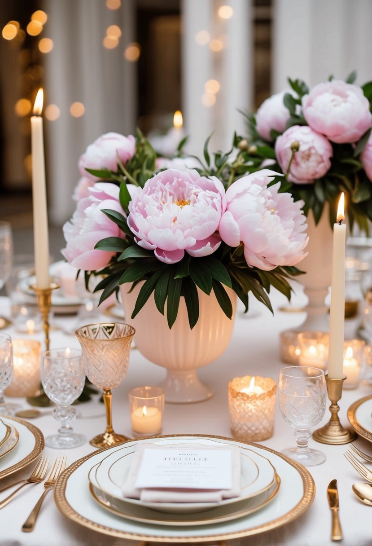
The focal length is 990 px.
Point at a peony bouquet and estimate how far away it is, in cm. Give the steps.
Position in the image: (181, 225)
Edges: (76, 206), (304, 247)
Size in the image = √((304 − 76)² + (247 − 206)²) = 232 px
True size ≈ 34.4 cm
Depth = focal length × true size ÷ size in the image = 990 × 34.4 ÷ 232 = 146.8 cm
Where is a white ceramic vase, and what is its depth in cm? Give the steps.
Position in the image: (317, 272)
Edges: (313, 331), (326, 203)
Size in the image = √((326 − 313)² + (331 − 203)²) = 129 px
True size ≈ 23.5 cm
Depth = focal length × true size ÷ size in the image = 990 × 23.5 ÷ 129 = 180.3 cm
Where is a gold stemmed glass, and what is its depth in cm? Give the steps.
Position in the image: (106, 366)
Edges: (105, 322), (107, 445)
Size in the image = √((107 − 105)² + (445 − 322)²) = 123 px
True size ≈ 17.8 cm
Depth = focal length × true size ÷ size in the image = 990 × 17.8 ÷ 123 = 143.3 cm
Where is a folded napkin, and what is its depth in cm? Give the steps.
Position in the image: (181, 491)
Edges: (125, 480), (239, 477)
Size in the image = √((239 − 125)² + (480 − 477)²) = 114 px
True size ≈ 13.8 cm
Depth = focal length × true size ÷ size in the image = 990 × 13.8 ÷ 114 = 119.8 cm
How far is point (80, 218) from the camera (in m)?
1.551
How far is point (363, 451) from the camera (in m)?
1.421
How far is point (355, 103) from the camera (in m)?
1.650
